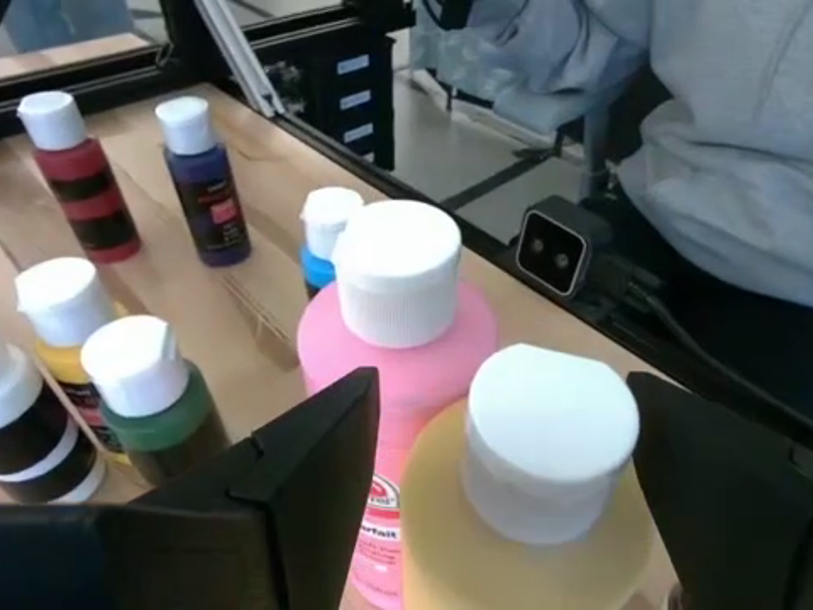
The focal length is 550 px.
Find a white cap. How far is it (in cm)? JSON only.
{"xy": [132, 361], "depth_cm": 17.0}
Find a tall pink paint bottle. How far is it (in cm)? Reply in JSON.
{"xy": [398, 321], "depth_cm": 11.8}
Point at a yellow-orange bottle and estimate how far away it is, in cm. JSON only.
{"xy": [65, 299], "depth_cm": 18.9}
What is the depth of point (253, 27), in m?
0.592
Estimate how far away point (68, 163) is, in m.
0.304
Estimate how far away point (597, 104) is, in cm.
69.4
